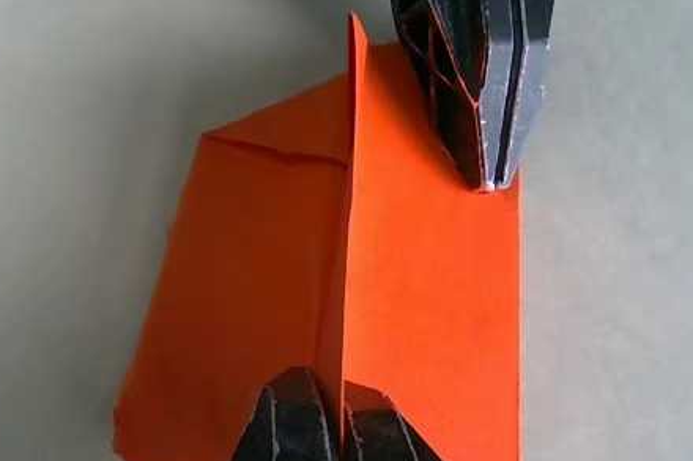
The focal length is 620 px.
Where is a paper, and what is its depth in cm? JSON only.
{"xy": [296, 276], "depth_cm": 12.0}
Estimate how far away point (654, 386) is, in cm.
13.4
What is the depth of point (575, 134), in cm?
15.7
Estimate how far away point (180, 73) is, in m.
0.158
